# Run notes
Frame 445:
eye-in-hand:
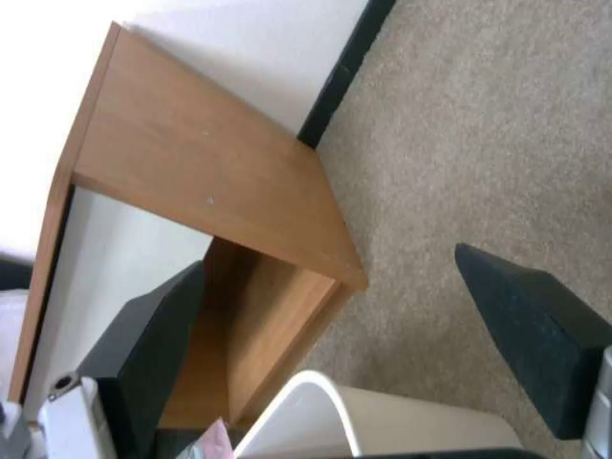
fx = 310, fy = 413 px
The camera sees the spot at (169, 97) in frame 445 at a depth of 489 mm.
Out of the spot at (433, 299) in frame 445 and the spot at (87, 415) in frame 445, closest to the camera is the spot at (87, 415) in frame 445.
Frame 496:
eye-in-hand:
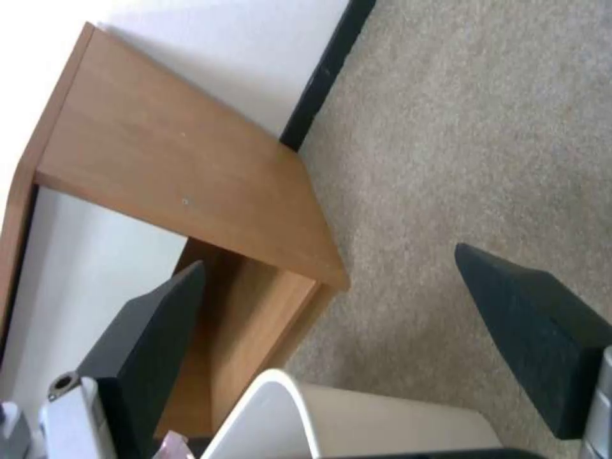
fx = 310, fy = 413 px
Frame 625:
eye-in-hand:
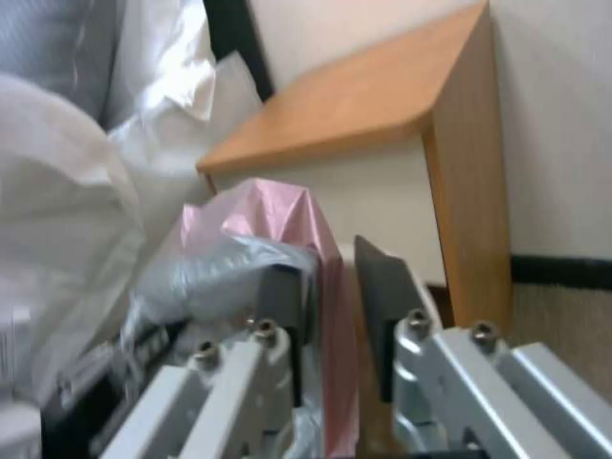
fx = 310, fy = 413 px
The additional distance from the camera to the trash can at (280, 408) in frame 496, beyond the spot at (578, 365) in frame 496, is 162 mm.
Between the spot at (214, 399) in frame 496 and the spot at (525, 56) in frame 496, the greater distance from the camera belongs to the spot at (214, 399) in frame 496.
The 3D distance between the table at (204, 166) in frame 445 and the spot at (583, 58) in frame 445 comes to 486 mm.
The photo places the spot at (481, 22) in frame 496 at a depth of 448 mm.
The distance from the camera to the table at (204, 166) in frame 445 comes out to 441 mm.
